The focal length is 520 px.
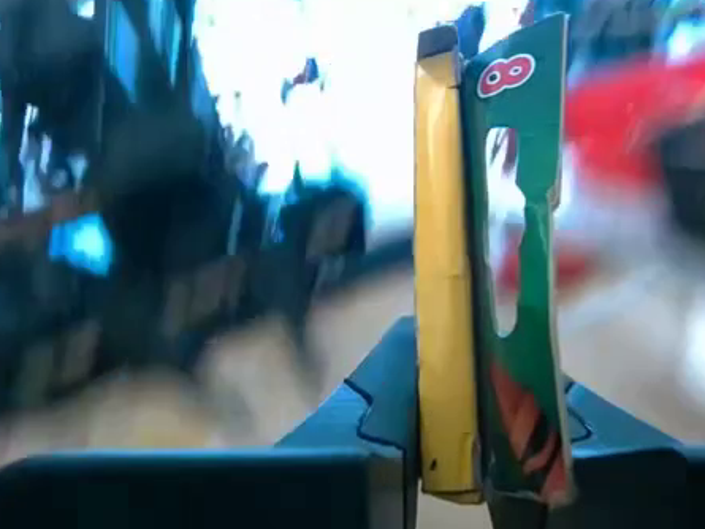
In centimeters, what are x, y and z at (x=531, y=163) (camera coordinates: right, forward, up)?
(2.4, 6.6, 1.3)

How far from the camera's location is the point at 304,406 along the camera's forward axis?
0.407 meters

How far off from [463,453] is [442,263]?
2.6 cm

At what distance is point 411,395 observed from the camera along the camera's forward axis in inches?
2.83

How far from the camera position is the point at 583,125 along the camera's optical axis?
1.002 ft

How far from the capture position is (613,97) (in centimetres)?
30.3

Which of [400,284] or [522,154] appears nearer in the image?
[522,154]

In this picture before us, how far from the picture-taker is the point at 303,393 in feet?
1.388

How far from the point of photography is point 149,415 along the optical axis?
1.470 feet

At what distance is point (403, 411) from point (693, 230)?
20.5 cm

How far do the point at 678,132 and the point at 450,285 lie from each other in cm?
20.3

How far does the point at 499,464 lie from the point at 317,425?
0.024 metres

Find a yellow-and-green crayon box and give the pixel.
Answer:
(479, 277)

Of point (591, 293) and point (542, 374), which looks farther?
point (591, 293)

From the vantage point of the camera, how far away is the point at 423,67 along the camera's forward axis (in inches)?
3.20

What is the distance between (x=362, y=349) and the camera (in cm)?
45.9

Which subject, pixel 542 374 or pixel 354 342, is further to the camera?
pixel 354 342

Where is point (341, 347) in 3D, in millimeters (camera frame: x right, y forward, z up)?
(-9, 471, -75)
